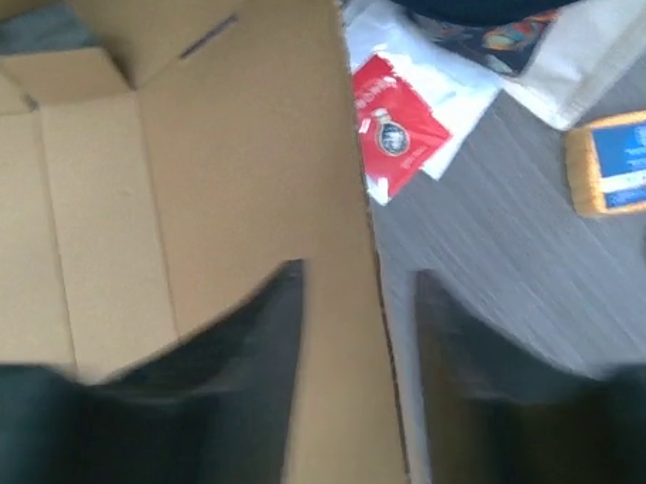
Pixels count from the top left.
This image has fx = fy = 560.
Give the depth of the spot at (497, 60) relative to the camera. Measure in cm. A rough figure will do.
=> about 37cm
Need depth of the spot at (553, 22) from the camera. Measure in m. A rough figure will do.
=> about 0.32m
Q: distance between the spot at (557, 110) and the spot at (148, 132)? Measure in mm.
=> about 289mm
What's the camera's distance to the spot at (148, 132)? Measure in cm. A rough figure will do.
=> about 34cm
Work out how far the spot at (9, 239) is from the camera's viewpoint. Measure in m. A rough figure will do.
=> about 0.33m
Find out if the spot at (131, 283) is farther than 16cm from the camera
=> yes
